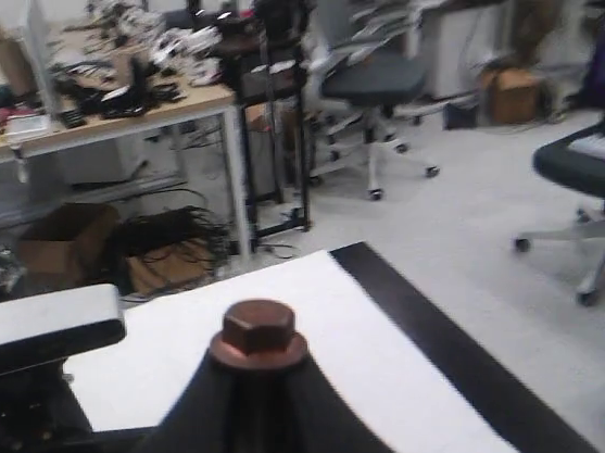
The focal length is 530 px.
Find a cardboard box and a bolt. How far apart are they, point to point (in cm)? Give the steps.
Cardboard box: pixel (60, 249), depth ≈ 204.2 cm
Bolt: pixel (259, 326), depth ≈ 10.0 cm
Gap across the image ≈ 75.7 cm
Depth gap = 204.2 − 10.0 = 194.2 cm
Straight-line distance = √(gap across the image² + depth gap²) = √(75.7² + 194.2²) = 208.4 cm
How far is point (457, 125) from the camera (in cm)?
349.1
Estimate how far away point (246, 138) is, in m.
2.15
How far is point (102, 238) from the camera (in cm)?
226.5
